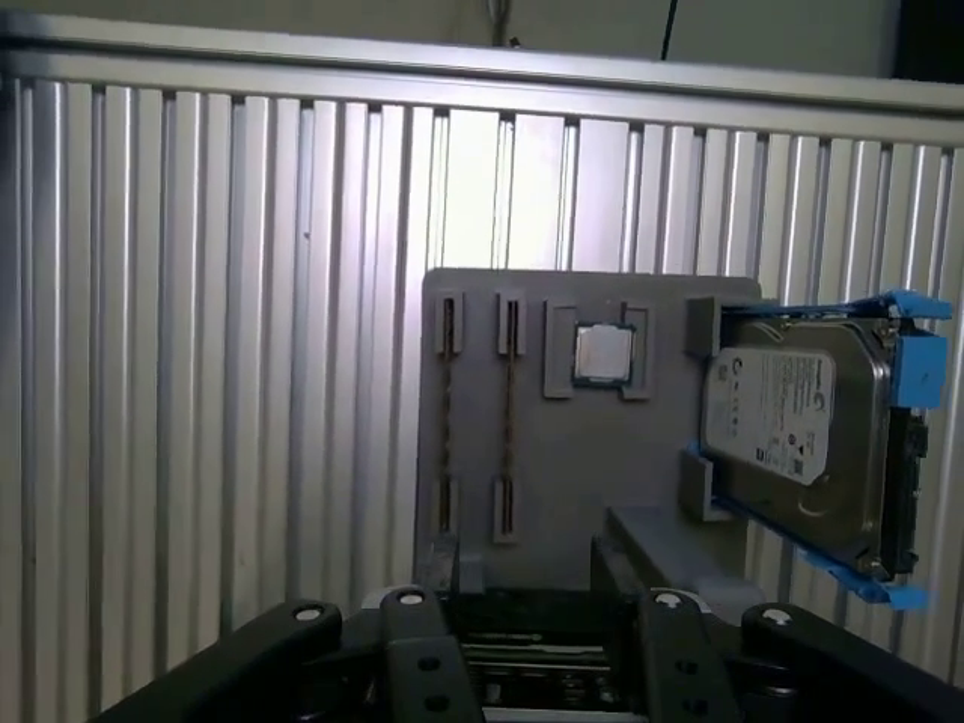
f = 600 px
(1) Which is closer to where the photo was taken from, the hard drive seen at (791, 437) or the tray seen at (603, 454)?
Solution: The hard drive
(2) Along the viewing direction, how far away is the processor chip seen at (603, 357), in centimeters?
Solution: 34.8cm
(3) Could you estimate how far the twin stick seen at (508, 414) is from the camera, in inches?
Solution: 14.0in
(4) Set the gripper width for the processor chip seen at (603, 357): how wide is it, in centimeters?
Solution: 3.3cm
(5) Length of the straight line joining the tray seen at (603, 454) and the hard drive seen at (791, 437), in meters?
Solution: 0.117m
